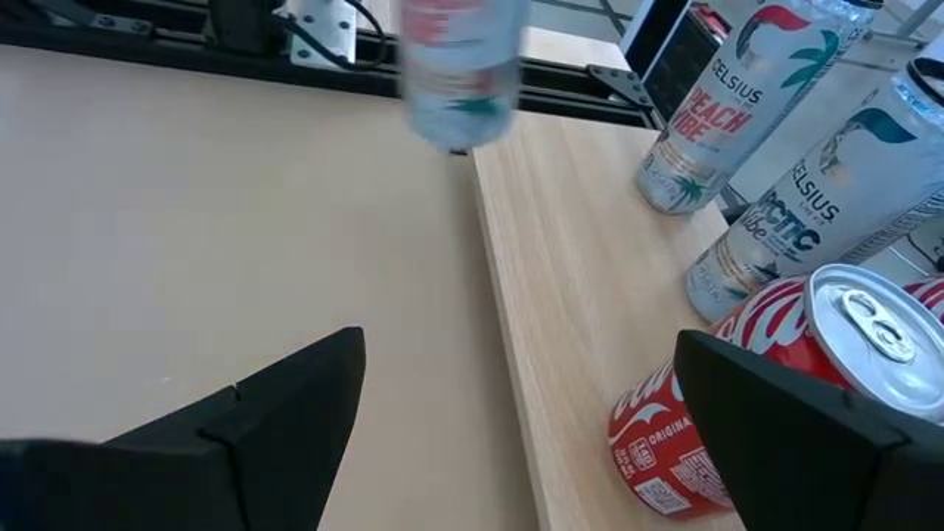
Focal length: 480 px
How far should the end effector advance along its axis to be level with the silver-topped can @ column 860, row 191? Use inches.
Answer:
4.4 in
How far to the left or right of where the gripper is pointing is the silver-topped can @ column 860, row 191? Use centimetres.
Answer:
right: 15.7 cm
